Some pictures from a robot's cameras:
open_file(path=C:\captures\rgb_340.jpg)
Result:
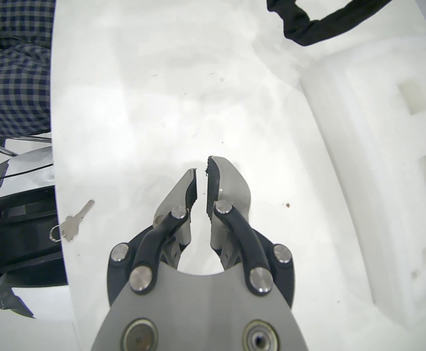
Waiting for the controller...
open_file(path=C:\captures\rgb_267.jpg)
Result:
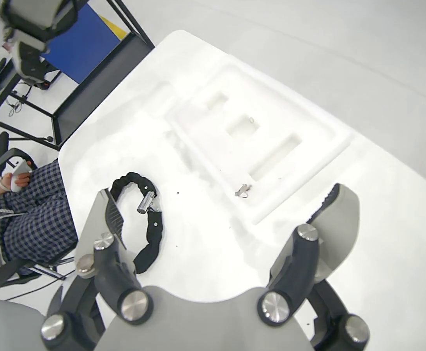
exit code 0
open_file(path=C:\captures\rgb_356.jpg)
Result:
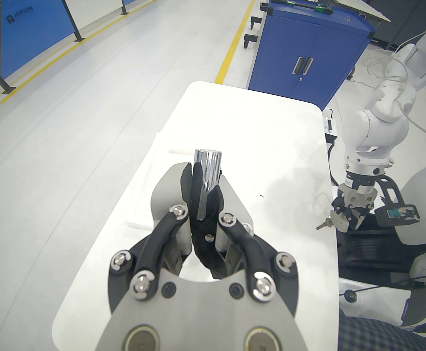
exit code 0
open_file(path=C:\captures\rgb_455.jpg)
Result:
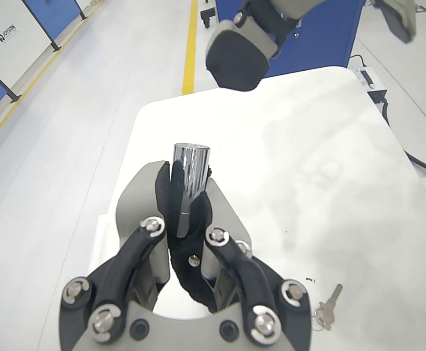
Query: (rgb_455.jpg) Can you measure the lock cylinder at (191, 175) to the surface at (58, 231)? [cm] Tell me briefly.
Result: Looks like 148.2 centimeters.
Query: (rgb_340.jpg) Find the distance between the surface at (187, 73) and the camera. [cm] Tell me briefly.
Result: Depth: 20.6 centimeters.
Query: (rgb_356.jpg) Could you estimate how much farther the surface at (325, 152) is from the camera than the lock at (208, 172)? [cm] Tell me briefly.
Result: That's about 43.6 centimeters.
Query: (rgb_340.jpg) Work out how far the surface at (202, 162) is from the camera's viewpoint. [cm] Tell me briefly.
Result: The surface at (202, 162) sits about 19.5 centimeters away.
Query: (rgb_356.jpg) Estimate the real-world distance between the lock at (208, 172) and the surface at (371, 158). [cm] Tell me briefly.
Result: ~38.8 centimeters
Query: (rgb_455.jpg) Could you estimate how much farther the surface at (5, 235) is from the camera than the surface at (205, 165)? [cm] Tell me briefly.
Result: About 113.2 centimeters.
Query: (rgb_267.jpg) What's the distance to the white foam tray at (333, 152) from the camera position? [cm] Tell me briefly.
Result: Its depth is about 28.0 centimeters.
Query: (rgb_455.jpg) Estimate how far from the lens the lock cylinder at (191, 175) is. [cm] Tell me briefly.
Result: The lock cylinder at (191, 175) sits about 11.2 centimeters away.
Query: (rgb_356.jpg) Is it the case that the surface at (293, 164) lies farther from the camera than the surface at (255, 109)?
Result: Nope
